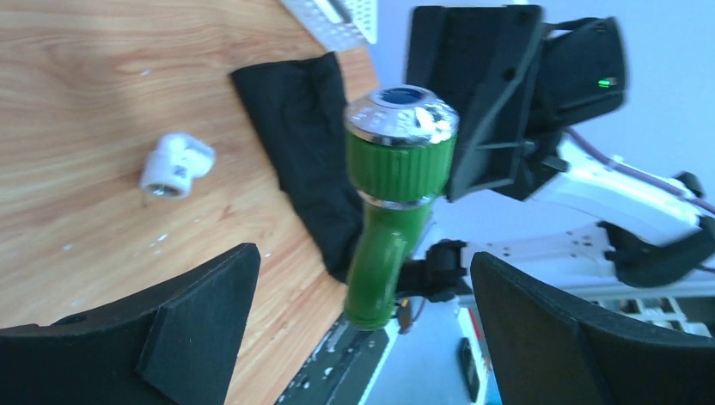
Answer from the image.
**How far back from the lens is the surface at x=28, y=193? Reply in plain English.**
Seen from the camera, the surface at x=28, y=193 lies at a depth of 25.1 cm.

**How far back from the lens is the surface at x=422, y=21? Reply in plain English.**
Seen from the camera, the surface at x=422, y=21 lies at a depth of 22.7 cm.

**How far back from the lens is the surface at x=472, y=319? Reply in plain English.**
Seen from the camera, the surface at x=472, y=319 lies at a depth of 103.7 cm.

